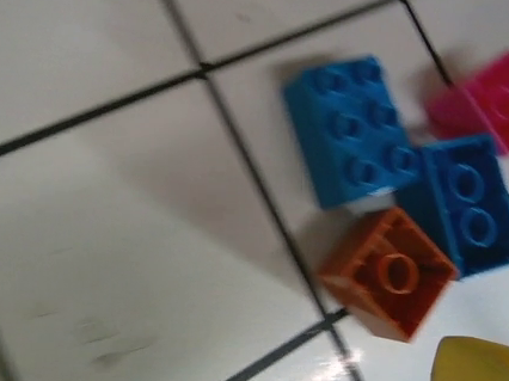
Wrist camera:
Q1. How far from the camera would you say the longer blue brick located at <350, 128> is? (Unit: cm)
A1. Close to 16.0 cm.

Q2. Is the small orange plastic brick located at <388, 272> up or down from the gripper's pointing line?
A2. In the end effector's frame, pointing straight at the small orange plastic brick located at <388, 272> requires the gripper to move down.

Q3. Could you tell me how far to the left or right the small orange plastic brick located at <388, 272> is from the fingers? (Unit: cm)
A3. Looks like 6.0 cm right.

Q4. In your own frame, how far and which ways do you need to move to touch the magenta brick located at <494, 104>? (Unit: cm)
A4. Approximately 11.0 cm right, 2.1 cm up and 10.8 cm forward.

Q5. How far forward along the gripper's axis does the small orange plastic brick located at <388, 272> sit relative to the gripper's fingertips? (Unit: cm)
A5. 6.1 cm ahead.

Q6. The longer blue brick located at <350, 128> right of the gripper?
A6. Yes.

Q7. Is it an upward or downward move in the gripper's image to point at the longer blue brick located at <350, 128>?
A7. Camera frame says up.

